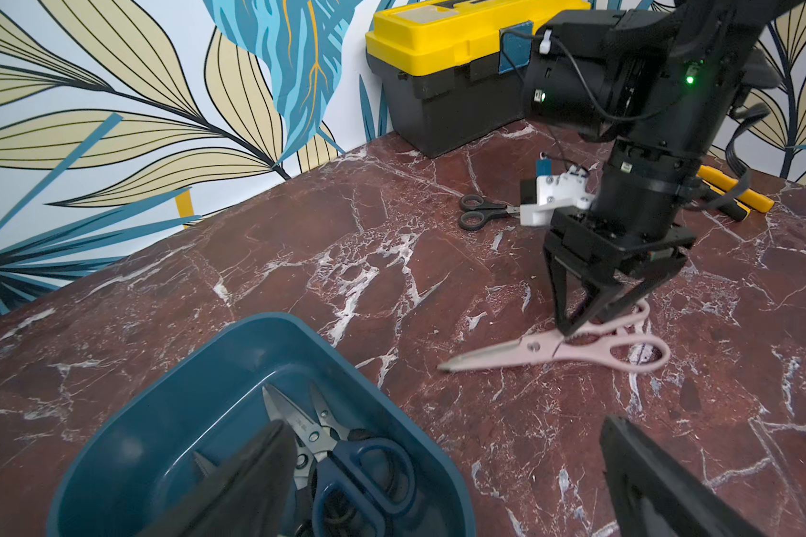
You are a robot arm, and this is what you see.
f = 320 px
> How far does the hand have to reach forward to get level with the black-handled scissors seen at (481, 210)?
348 mm along the approach axis.
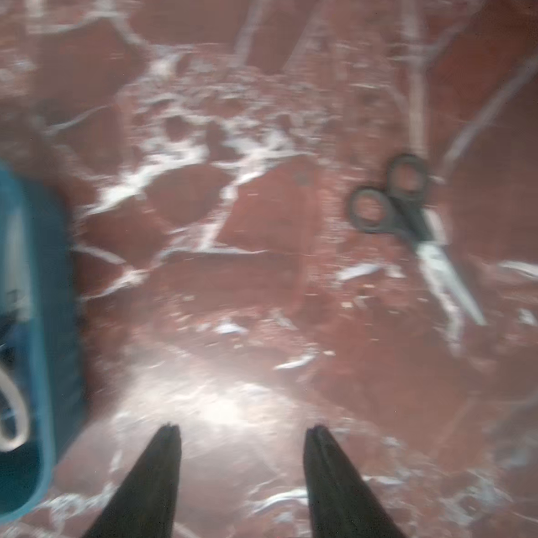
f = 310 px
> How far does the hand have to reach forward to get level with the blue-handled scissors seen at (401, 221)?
162 mm along the approach axis.
